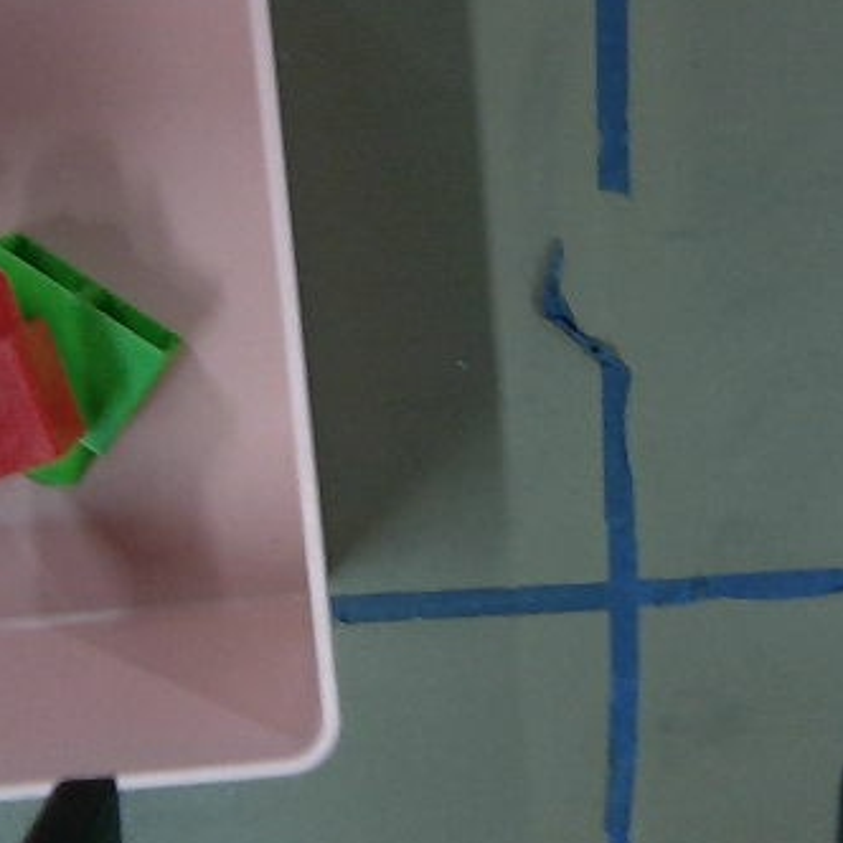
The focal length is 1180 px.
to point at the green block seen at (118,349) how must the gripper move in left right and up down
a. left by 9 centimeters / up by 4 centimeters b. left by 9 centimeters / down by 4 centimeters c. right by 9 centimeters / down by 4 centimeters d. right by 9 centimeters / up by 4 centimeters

a. left by 9 centimeters / up by 4 centimeters

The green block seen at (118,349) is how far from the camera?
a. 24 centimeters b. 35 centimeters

b. 35 centimeters

